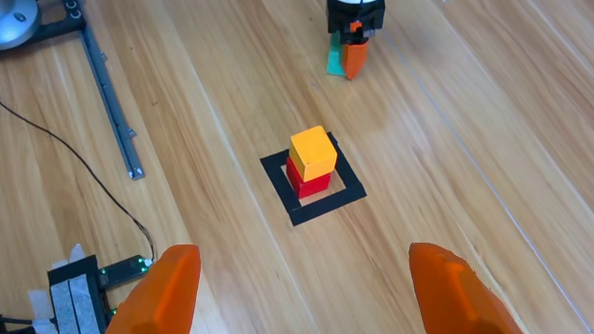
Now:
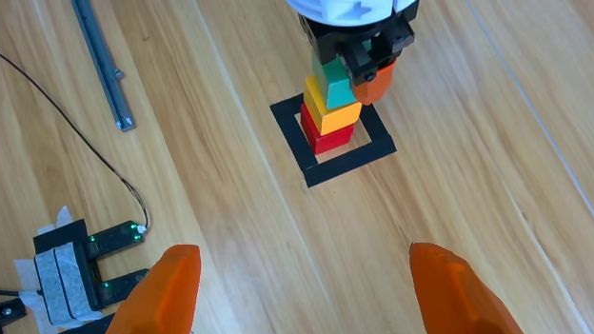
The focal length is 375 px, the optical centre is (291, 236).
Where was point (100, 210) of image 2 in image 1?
[110, 247]
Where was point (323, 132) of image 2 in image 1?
[305, 179]
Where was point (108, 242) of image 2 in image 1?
[118, 274]
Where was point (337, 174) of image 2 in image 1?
[318, 215]
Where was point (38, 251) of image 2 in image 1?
[53, 283]
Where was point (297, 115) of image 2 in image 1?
[283, 167]
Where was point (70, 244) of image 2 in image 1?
[84, 275]
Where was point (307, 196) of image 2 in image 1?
[293, 233]
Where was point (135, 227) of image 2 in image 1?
[142, 261]
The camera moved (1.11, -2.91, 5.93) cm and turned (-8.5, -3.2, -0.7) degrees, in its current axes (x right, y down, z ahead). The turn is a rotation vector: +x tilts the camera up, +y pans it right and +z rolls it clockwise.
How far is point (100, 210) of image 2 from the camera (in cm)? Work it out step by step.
Same point in image 1: (110, 247)
Lens distortion: small
With the camera's turn undone = (110, 247) rotated by (8.5, 3.2, 0.7) degrees = (134, 190)
Shift in x = 134 - 100 = 34 px
Pixels from centre = 134 - 291 = -157 px
Depth = (focal length * move right - pixels from centre * move ahead) / shift = (375 * 1.11 - (-157) * 5.93) / 34 = (416.25 - (-931.01)) / 34 = 1347.26 / 34 = 39.6 cm
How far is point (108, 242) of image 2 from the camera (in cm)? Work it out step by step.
Same point in image 1: (118, 274)
Lens distortion: small
With the camera's turn undone = (118, 274) rotated by (8.5, 3.2, 0.7) degrees = (143, 216)
Shift in x = 143 - 108 = 35 px
Pixels from centre = 143 - 291 = -148 px
Depth = (focal length * move right - pixels from centre * move ahead) / shift = (375 * 1.11 - (-148) * 5.93) / 35 = (416.25 - (-877.64)) / 35 = 1293.89 / 35 = 37.0 cm
